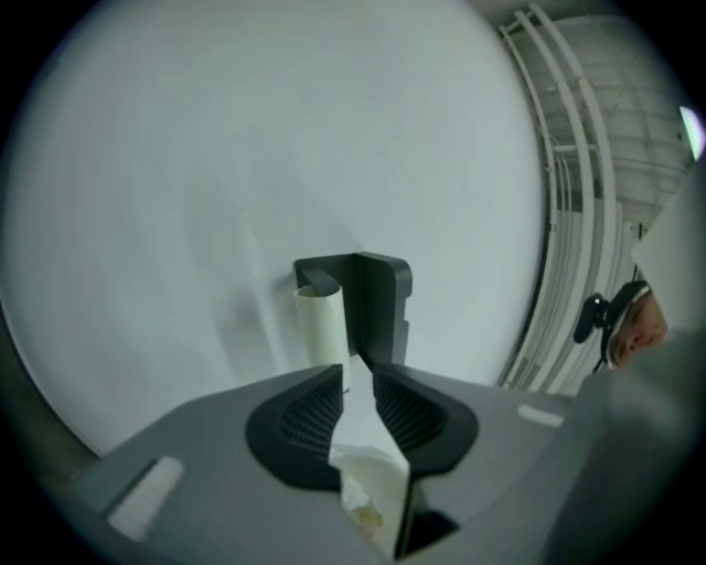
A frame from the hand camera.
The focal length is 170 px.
lens-to-point at [477, 227] distance (millimetres) ... 281
dist the point at [477, 227] to the point at [503, 264] (millimetres) ... 185
the point at [238, 288] depth value (millimetres) ... 164
camera-to-point at [503, 264] distance (millimetres) ... 360
Euclidean the point at [487, 396]–the point at [353, 150] (millimetres) ... 250
line length the point at [231, 333] to the point at [417, 183] (millimetres) ... 322
the point at [231, 333] vs the point at [487, 396] closest ... point at [487, 396]
